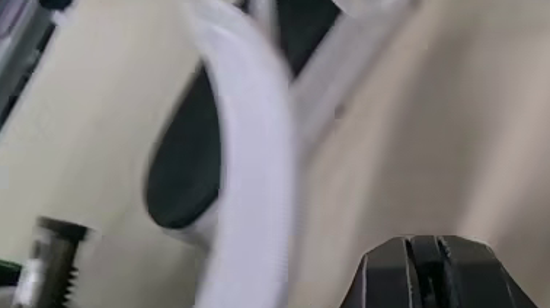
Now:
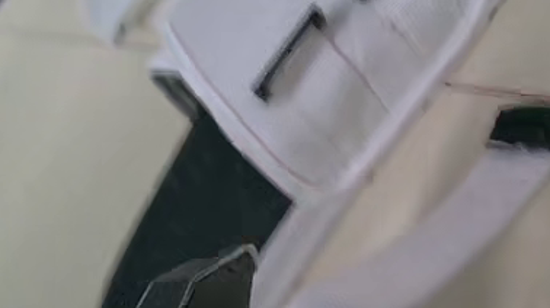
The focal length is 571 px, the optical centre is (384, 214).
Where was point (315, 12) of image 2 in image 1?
out of view
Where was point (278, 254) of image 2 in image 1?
[323, 66]
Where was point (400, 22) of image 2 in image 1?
out of view
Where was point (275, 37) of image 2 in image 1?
out of view
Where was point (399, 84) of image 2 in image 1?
out of view
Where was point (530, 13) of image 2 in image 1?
out of view
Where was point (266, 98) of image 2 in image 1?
out of view
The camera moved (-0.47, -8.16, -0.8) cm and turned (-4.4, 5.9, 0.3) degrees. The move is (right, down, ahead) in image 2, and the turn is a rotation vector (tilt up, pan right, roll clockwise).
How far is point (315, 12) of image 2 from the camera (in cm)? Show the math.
Match in image 1: out of view, so can't triangulate
Estimated depth ≈ 18.4 cm
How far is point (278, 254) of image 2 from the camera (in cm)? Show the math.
Match in image 1: (323, 66)
Lens distortion: small
Without the rotation = (323, 66) rotated by (4.4, -5.9, -0.3) degrees = (260, 16)
Shift in y = 16 − 254 = -238 px
Pixels from centre = 16 − 214 = -198 px
Depth = (focal length × move down − pixels from centre × move ahead) / shift = (571 × (-8.16) − (-198) × (-0.8)) / (-238) = (-4659.36 − 158.4) / (-238) = -4817.76 / (-238) = 20.2 cm
